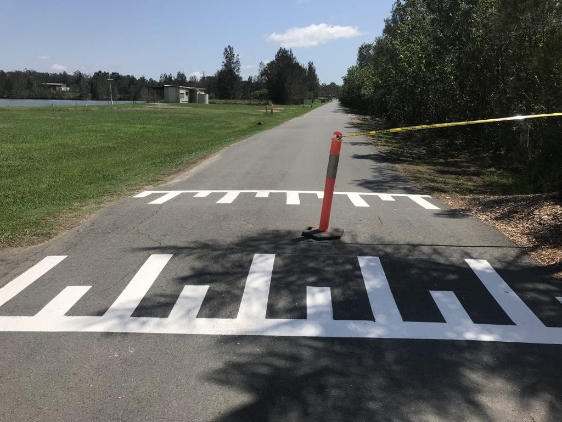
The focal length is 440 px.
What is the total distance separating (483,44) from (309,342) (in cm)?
1533

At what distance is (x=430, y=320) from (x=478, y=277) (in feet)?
4.50

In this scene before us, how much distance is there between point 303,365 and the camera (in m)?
3.28

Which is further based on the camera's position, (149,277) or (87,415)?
(149,277)

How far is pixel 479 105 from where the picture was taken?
16.6 meters

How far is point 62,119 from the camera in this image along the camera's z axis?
136ft

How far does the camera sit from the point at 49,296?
4426mm

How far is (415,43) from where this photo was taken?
20938 millimetres

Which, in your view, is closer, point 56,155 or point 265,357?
point 265,357

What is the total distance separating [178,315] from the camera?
4051mm

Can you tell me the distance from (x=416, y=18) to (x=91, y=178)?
1709cm

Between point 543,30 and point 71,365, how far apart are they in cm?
1300

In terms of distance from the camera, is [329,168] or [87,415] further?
[329,168]

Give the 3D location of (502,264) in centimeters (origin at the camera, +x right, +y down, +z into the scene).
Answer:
(275, 66, 546)

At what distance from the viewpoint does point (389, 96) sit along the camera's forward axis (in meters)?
30.6

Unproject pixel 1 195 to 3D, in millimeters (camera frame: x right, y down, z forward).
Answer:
(-6519, -365, 10273)

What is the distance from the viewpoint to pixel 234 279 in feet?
16.0

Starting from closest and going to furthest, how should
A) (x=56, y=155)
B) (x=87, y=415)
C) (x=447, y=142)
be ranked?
(x=87, y=415)
(x=56, y=155)
(x=447, y=142)

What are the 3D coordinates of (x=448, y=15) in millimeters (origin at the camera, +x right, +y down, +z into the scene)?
(6750, -7881, 17766)

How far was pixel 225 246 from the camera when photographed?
5938mm

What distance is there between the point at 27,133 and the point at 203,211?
24.2 metres

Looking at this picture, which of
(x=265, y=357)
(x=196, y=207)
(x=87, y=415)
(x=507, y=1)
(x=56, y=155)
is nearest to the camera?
(x=87, y=415)

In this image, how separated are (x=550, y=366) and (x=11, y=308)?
185 inches
